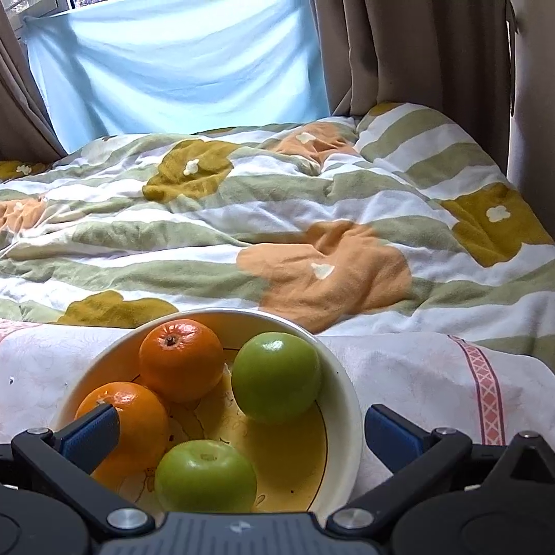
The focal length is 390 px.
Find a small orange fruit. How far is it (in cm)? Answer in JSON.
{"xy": [180, 354], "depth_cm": 24.1}
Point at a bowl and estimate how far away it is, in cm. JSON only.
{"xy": [309, 470], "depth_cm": 21.1}
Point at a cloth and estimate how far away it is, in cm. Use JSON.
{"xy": [117, 66], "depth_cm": 121.1}
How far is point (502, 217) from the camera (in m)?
0.566
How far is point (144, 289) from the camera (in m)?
0.664
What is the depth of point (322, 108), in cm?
121.5
